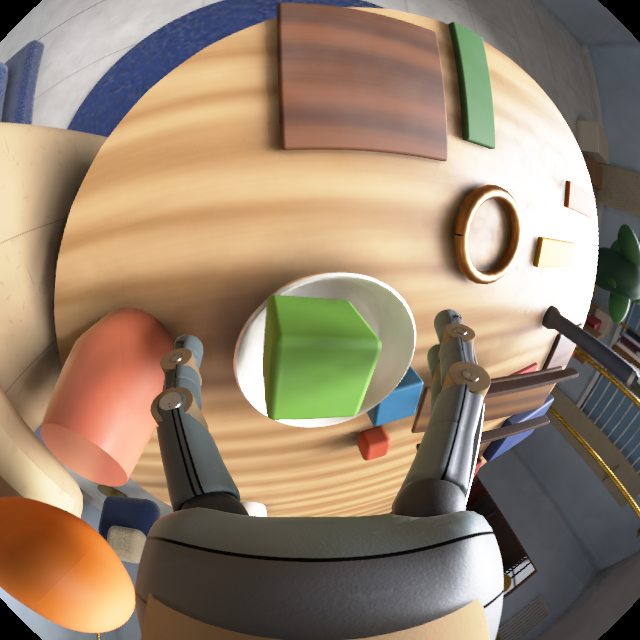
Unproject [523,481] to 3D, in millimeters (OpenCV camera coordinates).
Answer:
(2812, 2231, 2217)

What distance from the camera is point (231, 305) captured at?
21.0 centimetres

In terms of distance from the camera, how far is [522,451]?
253.0 cm

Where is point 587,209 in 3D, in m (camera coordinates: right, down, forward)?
(0.481, -0.199, 0.243)

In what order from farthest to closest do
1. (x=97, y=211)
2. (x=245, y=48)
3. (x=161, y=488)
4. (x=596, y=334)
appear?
(x=596, y=334)
(x=161, y=488)
(x=97, y=211)
(x=245, y=48)

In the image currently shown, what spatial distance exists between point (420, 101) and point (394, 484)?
2.156 feet

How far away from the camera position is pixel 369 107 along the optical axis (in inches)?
5.83

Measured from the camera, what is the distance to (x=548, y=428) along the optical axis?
213.0 centimetres

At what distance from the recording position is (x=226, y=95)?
0.129m

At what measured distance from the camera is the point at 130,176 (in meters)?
0.138

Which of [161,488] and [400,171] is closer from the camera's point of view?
[400,171]

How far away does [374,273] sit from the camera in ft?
0.743

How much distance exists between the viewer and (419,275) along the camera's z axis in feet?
0.781

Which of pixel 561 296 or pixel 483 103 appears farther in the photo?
pixel 561 296

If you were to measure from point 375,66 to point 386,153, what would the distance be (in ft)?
0.267

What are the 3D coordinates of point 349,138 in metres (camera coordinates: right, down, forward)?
(0.022, -0.138, 0.159)

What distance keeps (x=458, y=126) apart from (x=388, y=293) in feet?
0.616

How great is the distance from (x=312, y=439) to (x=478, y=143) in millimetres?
402

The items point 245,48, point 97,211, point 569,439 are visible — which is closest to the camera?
point 245,48

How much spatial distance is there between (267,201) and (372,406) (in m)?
0.203

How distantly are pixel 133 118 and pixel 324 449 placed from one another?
1.436ft

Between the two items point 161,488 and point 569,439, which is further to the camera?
point 569,439

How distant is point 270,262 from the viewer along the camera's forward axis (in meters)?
0.201
